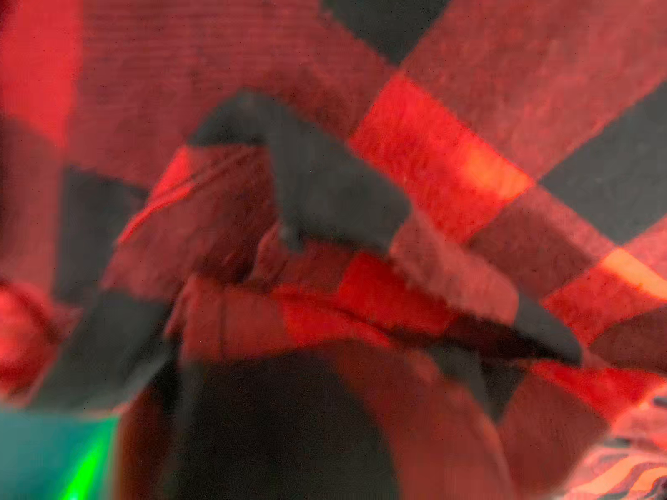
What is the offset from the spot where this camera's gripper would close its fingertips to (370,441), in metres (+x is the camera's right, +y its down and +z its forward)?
(0.004, -0.010, -0.033)

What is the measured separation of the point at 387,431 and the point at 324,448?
0.01 metres

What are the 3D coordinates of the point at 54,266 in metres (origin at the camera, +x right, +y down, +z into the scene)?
(-0.074, 0.004, 0.079)

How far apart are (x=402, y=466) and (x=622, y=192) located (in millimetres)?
82

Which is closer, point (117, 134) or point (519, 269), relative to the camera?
point (117, 134)

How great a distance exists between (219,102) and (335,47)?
26mm

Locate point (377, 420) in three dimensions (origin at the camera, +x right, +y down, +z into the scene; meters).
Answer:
(0.010, 0.037, 0.065)

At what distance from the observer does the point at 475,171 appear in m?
0.07

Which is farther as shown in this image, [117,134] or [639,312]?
[639,312]

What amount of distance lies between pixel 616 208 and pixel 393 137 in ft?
0.20

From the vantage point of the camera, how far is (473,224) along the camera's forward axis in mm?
74

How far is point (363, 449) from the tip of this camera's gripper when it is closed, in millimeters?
36

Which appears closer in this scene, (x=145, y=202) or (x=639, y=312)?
(x=145, y=202)

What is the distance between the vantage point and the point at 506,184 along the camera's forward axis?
67 millimetres

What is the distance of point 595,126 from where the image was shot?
6.0cm

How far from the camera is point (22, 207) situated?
7.0 centimetres

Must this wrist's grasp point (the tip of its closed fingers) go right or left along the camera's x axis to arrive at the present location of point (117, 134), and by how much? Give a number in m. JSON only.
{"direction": "left", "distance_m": 0.051}

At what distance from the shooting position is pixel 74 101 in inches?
2.38

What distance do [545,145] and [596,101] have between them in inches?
0.46

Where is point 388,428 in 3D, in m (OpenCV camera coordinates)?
(0.013, 0.038, 0.064)

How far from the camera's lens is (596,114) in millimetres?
58

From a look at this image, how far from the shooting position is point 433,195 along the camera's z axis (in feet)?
0.23

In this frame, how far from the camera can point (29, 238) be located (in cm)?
7.3

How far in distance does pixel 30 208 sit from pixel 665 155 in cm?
15.0
